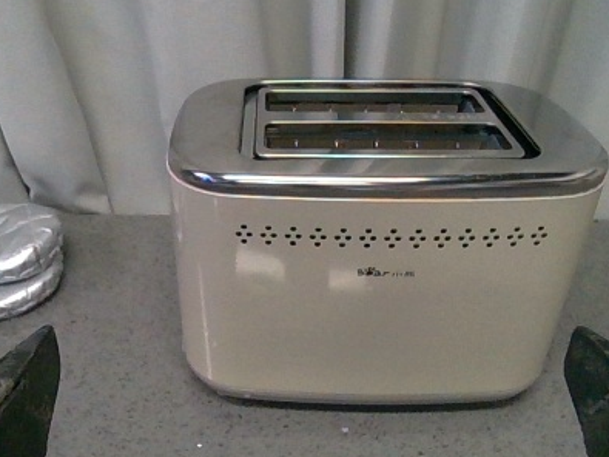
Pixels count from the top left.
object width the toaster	229 mm.
